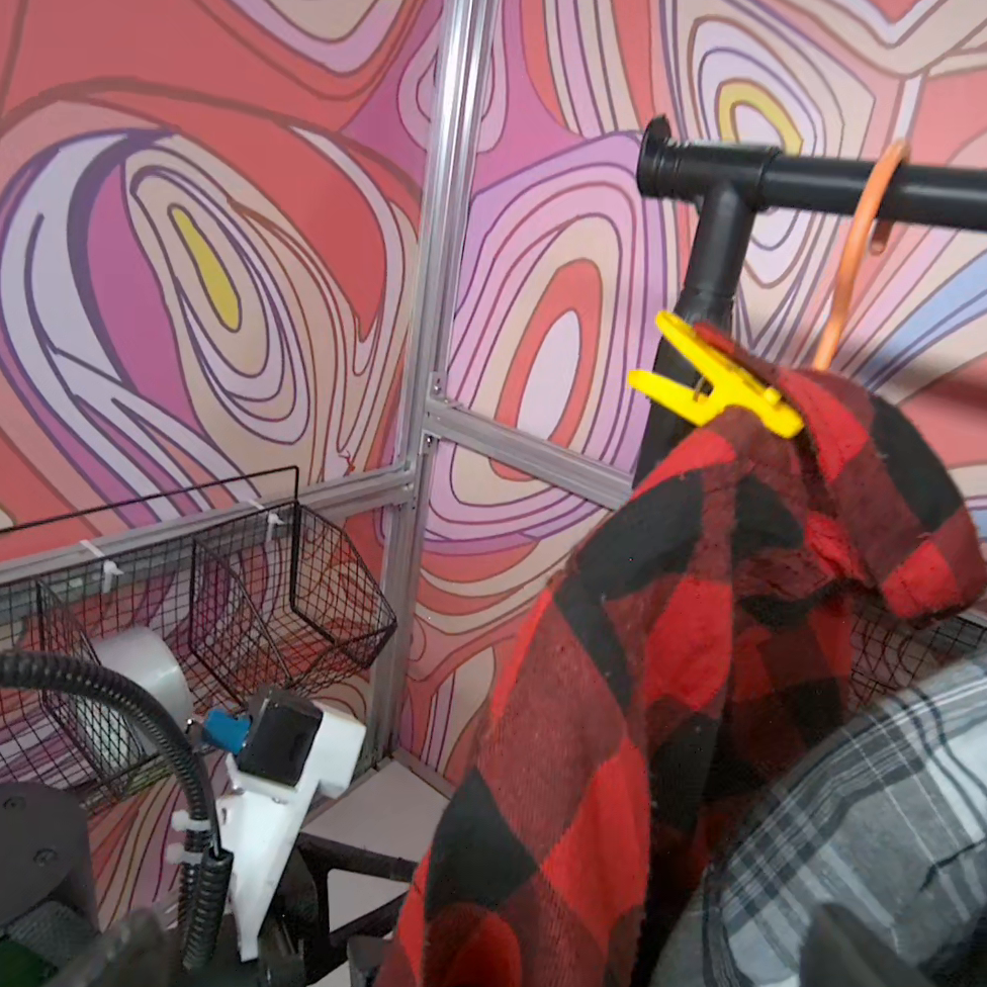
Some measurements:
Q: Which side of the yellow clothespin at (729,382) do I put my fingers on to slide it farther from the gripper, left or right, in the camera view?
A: left
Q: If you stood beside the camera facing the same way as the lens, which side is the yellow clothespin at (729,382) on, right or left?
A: right
